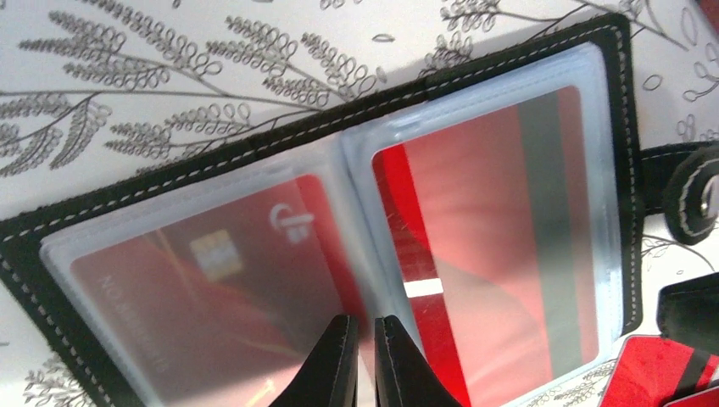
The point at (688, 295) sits 3.5 inches from the camera.
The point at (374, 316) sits 3.7 inches from the camera.
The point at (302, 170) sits 3.2 inches from the camera.
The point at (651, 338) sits 5.4 inches from the camera.
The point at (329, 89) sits 3.3 inches from the camera.
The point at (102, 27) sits 2.8 inches from the camera.
